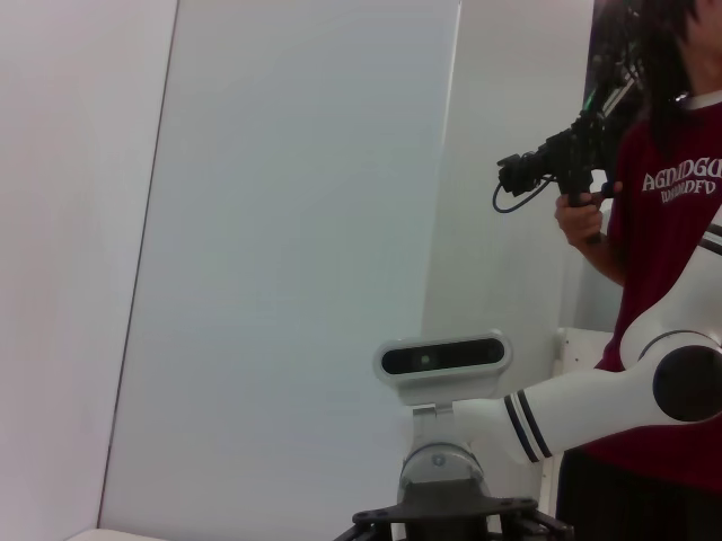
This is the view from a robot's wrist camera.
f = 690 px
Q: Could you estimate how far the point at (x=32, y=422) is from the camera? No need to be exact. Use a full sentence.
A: The z-distance from the camera to the point at (x=32, y=422) is 73 cm.
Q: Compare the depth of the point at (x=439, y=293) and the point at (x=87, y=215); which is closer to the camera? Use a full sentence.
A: Between the point at (x=439, y=293) and the point at (x=87, y=215), the lens is nearest to the point at (x=87, y=215).
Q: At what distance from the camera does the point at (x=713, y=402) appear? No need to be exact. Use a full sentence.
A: The distance between the lens and the point at (x=713, y=402) is 51 cm.
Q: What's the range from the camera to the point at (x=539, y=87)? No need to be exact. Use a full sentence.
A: The point at (x=539, y=87) is at a depth of 194 cm.
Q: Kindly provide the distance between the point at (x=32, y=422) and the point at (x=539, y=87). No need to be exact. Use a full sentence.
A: The segment joining the point at (x=32, y=422) and the point at (x=539, y=87) has a length of 163 cm.
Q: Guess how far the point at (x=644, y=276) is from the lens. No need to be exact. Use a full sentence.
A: The point at (x=644, y=276) is at a depth of 106 cm.
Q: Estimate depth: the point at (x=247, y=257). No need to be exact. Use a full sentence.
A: The range from the camera to the point at (x=247, y=257) is 93 cm.
